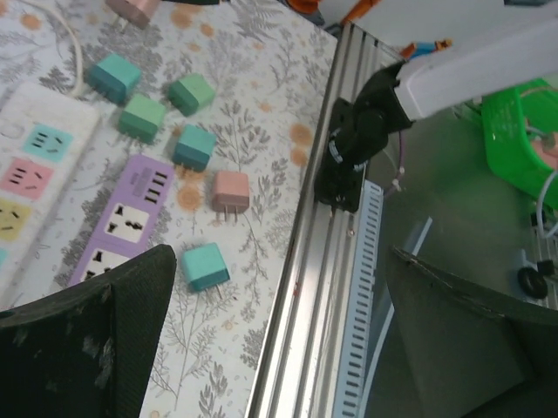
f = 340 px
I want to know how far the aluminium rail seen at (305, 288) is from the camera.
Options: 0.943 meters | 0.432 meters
0.432 meters
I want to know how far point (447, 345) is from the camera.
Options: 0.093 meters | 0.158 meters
0.093 meters
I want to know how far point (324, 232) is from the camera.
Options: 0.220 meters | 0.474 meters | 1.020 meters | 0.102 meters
0.474 meters
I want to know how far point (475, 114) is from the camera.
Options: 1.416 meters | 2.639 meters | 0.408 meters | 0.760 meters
0.760 meters
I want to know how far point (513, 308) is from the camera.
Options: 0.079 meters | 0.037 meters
0.079 meters
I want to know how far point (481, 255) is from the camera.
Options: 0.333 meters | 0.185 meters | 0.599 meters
0.599 meters
